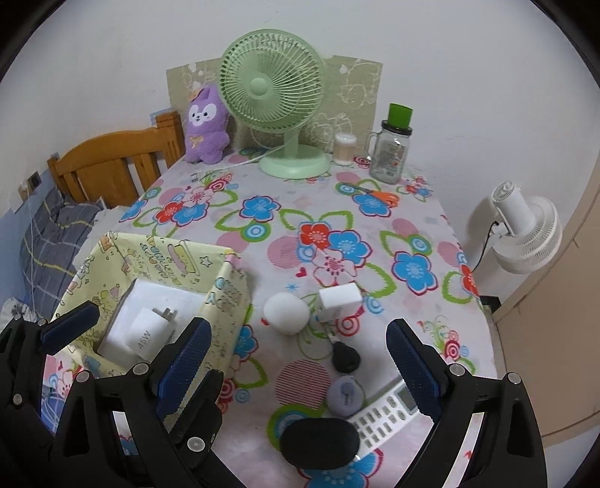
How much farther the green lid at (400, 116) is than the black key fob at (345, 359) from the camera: 14.8 centimeters.
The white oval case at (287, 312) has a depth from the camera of 25.5 centimeters.
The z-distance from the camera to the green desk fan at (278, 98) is 32.4 centimeters.
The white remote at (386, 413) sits 17.7 centimeters from the camera.
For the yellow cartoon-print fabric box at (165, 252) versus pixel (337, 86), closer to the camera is the yellow cartoon-print fabric box at (165, 252).
